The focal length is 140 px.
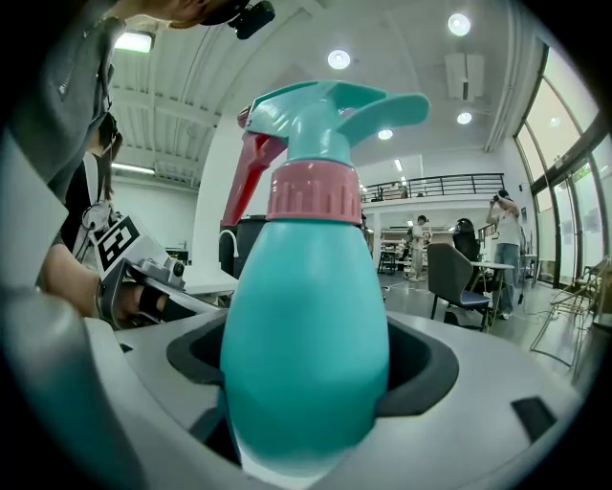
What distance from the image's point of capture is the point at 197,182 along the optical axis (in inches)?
121.98

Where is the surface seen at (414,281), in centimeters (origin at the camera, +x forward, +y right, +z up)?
(288.1, 254.3, -94.7)

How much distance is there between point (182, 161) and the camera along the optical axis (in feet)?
7.626

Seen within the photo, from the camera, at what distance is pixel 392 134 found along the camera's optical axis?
3621 mm

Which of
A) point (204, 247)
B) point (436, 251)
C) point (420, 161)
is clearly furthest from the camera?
point (420, 161)

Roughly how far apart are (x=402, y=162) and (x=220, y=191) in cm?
577.2

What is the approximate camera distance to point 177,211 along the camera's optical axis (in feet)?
10.511

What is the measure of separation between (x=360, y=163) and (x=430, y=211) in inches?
121.61

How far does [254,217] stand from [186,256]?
1.586 meters

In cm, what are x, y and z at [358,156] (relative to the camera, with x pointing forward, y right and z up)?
(485.8, 194.8, 325.5)

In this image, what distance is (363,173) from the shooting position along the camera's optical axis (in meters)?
5.269

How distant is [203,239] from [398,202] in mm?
5348

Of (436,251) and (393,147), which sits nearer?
(436,251)

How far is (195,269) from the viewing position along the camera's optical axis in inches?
39.60

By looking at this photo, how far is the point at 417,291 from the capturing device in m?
2.210

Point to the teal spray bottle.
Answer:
[307,315]

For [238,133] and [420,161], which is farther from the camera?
[420,161]

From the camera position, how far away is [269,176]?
102.44 inches
